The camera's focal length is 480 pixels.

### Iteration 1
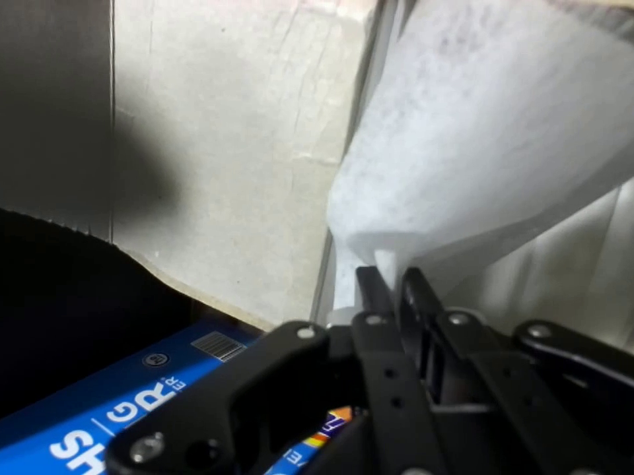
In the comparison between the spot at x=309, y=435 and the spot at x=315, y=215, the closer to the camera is the spot at x=309, y=435.
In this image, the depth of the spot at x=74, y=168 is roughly 21.2 cm.
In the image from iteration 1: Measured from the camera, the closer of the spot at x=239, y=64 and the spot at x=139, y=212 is the spot at x=239, y=64.
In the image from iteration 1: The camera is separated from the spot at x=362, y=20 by 14.9 cm.

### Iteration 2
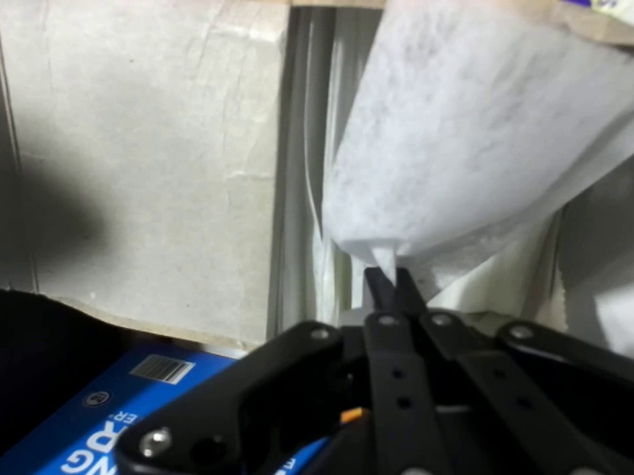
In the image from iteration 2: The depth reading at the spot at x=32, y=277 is 21.9 cm.
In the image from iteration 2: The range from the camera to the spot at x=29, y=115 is 19.0 cm.
